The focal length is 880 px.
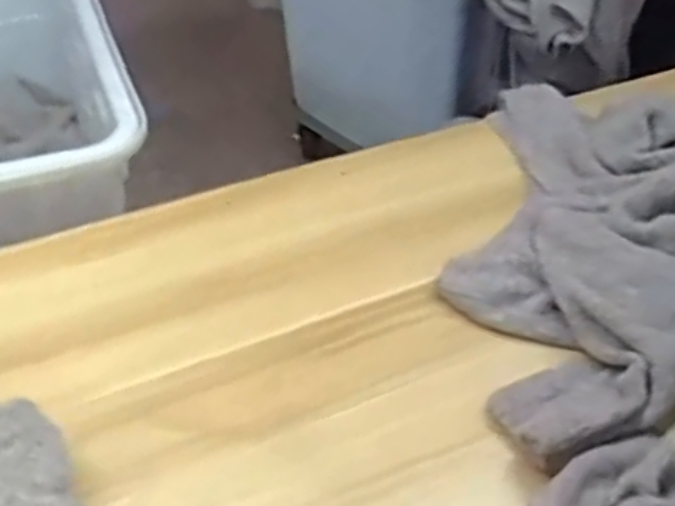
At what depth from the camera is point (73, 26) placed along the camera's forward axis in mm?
1627

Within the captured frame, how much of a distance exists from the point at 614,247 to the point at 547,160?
227 mm

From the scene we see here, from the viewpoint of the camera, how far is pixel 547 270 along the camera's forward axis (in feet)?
3.52

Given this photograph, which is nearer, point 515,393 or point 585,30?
point 515,393

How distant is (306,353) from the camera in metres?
1.04

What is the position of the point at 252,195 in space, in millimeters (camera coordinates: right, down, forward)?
(-122, -83, 1263)

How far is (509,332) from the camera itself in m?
1.04

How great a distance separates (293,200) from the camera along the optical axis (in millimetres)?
1280

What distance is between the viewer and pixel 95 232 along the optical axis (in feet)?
3.87

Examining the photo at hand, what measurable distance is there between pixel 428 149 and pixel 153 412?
2.001 ft

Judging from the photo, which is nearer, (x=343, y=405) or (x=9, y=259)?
(x=343, y=405)

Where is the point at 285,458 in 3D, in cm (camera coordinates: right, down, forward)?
(-5.4, 21.3, 91.1)

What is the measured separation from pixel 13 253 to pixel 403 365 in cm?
52.4

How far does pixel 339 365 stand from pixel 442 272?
18.3cm

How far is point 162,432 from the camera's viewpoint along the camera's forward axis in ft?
3.06

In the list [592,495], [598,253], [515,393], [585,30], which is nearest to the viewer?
[592,495]

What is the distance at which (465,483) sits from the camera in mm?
887

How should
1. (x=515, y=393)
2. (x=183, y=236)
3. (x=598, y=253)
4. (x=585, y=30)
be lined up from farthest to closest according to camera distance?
(x=585, y=30)
(x=183, y=236)
(x=598, y=253)
(x=515, y=393)

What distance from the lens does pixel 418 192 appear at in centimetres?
131.1

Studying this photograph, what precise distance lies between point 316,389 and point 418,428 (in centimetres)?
12.7

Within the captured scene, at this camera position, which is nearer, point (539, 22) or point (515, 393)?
point (515, 393)

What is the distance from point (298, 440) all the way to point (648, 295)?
1.456 feet

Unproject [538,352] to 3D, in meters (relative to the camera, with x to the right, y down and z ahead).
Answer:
(0.233, 0.115, 1.009)
